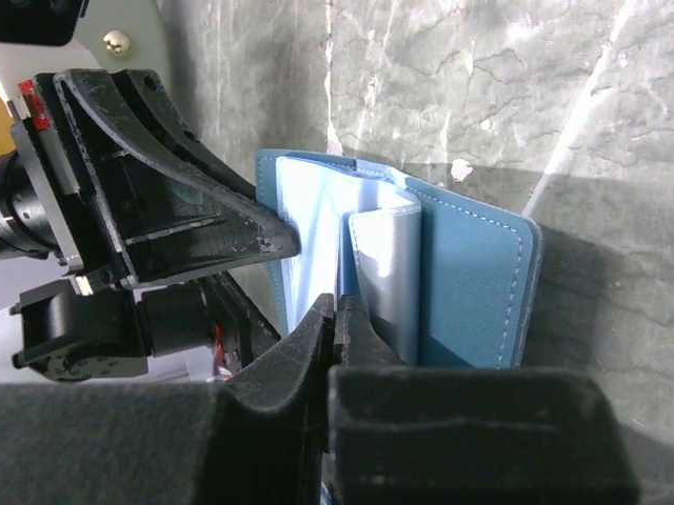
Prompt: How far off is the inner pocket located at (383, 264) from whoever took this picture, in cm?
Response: 13.8

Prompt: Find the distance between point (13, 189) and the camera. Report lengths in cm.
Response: 22.7

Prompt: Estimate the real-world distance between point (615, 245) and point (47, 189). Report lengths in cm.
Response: 21.7

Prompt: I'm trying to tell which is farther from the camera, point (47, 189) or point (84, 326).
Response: point (84, 326)

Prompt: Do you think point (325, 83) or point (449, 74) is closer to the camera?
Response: point (449, 74)

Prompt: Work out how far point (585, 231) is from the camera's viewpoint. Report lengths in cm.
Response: 9.9

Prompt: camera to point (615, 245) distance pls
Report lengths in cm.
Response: 9.3

